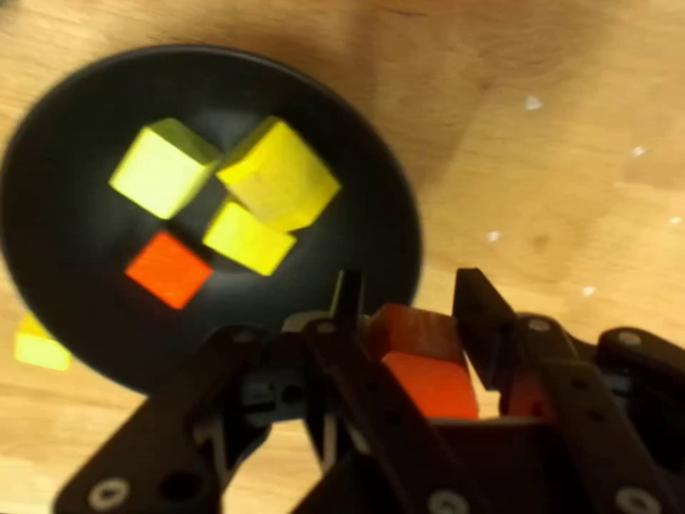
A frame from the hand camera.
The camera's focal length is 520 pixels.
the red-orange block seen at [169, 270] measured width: 3.4 centimetres
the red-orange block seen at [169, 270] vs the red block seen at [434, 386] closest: The red block
